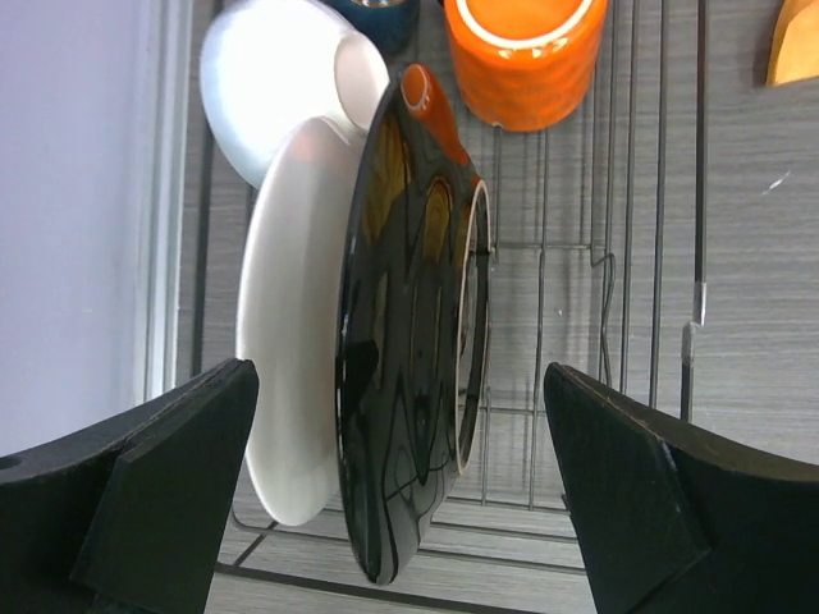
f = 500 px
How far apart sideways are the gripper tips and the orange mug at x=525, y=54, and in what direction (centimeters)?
right by 6.2 cm

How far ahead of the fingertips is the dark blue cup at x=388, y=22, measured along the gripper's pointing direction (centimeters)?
about 24.8 cm

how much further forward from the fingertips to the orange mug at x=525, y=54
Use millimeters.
about 175 mm

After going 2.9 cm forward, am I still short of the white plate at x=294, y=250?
yes

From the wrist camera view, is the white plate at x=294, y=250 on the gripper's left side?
yes

